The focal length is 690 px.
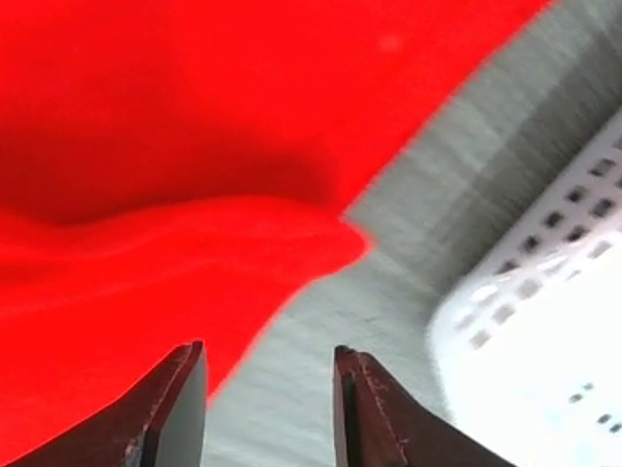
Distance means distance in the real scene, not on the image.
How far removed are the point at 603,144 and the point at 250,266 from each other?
0.383 ft

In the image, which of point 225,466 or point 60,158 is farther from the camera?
point 225,466

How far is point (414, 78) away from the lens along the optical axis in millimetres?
197

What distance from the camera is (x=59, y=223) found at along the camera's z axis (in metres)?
0.18

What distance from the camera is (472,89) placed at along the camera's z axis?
0.688 ft

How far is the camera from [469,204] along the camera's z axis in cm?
23.2

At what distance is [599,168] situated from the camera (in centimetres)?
21.9

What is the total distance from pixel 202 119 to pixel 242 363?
8.7 cm

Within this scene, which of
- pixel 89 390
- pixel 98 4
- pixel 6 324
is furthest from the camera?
pixel 89 390

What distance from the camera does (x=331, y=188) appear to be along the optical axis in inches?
8.04

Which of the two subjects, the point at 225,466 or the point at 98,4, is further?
the point at 225,466

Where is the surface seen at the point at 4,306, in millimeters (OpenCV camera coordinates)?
(-82, 19, 180)

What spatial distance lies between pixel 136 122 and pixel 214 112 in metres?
0.02

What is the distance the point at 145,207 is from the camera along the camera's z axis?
0.607 feet

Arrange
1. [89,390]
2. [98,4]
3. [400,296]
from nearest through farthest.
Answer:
1. [98,4]
2. [89,390]
3. [400,296]

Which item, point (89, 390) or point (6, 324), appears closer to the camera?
point (6, 324)

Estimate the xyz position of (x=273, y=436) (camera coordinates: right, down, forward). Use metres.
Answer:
(-0.014, 0.075, 0.251)

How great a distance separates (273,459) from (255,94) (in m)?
0.14

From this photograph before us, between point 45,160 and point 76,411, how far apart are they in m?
0.08

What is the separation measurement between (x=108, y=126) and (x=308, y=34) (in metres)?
0.06

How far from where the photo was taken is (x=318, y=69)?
186 millimetres

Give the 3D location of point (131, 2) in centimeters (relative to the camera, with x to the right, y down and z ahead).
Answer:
(-4.1, -5.2, 15.9)

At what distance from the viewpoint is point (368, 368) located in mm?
127
